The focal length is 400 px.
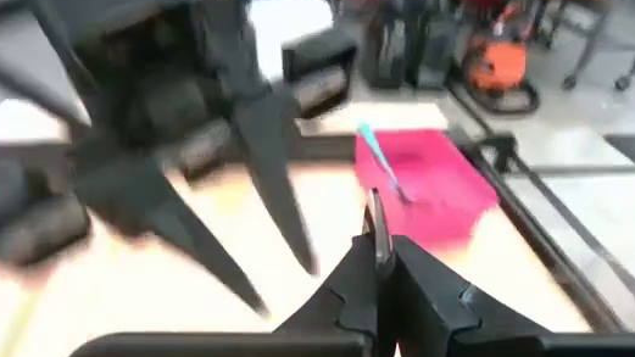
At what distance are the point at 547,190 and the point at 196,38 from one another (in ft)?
7.297

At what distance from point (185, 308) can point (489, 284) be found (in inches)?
12.58

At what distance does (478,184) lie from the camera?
0.470 m

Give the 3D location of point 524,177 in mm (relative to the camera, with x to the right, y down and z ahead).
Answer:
(1132, -7, 2076)

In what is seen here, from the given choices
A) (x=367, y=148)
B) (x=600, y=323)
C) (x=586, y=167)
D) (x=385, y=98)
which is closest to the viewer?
(x=600, y=323)

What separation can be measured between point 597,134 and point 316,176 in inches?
107.98

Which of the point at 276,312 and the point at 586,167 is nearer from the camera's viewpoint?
the point at 276,312

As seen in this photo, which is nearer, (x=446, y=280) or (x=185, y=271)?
(x=446, y=280)

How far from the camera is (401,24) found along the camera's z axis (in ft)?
8.511

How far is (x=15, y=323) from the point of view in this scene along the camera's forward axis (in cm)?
35.9

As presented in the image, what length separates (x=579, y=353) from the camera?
33 mm

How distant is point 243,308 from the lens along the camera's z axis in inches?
15.12

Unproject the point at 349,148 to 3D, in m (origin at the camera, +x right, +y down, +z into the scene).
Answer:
(0.049, -0.046, 0.600)

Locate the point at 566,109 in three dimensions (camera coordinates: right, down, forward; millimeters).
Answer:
(1849, -517, 2807)

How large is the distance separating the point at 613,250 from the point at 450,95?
1.530 metres

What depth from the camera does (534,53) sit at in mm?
3738

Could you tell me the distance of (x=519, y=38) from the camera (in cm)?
266.7

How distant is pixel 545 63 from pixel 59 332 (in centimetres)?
415.2

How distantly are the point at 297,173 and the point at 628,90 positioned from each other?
3802 millimetres

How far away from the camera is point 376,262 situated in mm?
85

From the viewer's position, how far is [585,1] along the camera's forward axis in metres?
2.806

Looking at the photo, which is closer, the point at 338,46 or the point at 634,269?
the point at 338,46

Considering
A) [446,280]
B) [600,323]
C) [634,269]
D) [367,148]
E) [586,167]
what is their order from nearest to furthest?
[446,280], [600,323], [367,148], [634,269], [586,167]
